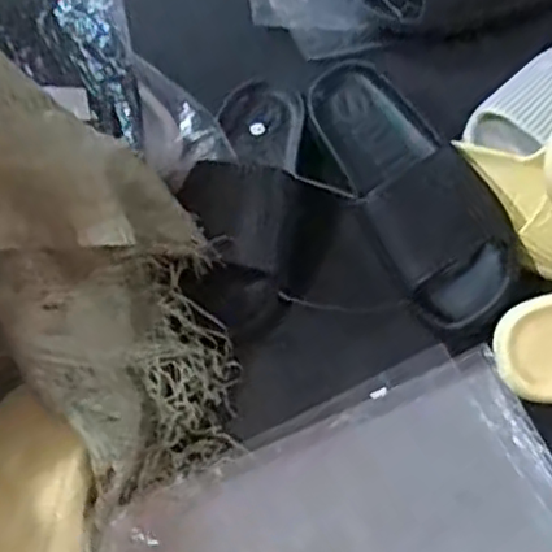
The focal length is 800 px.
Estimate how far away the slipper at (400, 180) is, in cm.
67.1
